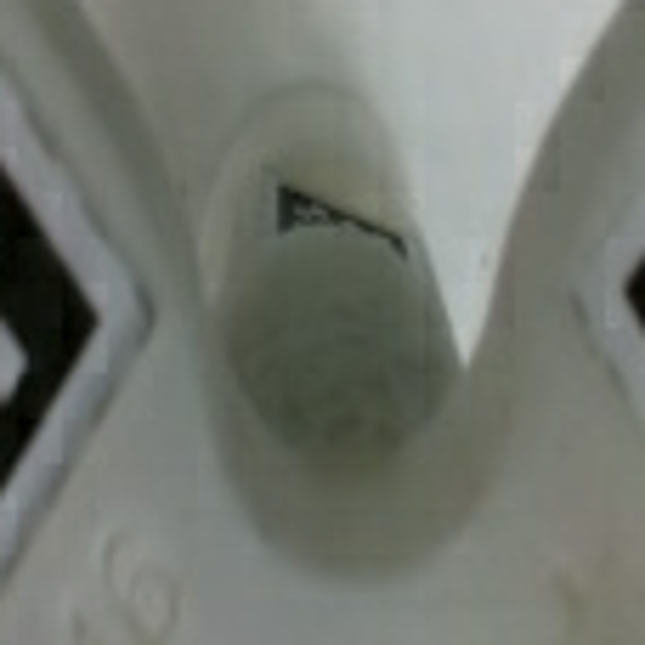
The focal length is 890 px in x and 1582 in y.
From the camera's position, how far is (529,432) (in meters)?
0.064

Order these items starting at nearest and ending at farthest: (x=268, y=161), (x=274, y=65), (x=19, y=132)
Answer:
(x=19, y=132)
(x=268, y=161)
(x=274, y=65)

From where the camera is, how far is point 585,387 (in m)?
0.062

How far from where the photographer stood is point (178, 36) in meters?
0.167

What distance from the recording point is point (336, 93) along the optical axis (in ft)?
0.555

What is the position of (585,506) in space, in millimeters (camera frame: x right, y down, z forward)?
(19, 7, 65)

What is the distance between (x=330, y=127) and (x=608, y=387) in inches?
3.98

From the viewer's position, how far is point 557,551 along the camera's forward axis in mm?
66

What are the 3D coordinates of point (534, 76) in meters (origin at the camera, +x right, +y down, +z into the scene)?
(0.040, -0.026, 0.172)

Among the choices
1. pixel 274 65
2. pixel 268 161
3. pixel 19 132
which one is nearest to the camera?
pixel 19 132

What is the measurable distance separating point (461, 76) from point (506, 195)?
16 mm

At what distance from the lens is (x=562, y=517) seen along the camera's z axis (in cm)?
6.5

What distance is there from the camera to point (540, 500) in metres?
0.065

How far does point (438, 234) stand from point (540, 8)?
30mm

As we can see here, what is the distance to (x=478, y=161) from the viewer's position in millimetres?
174

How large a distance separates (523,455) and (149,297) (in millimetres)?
27

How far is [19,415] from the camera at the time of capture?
0.200ft

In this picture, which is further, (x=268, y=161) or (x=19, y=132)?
(x=268, y=161)

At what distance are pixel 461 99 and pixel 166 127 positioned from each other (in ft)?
0.185

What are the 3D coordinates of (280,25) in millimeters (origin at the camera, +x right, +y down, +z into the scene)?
(-8, -31, 167)

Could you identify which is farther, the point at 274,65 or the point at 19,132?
the point at 274,65
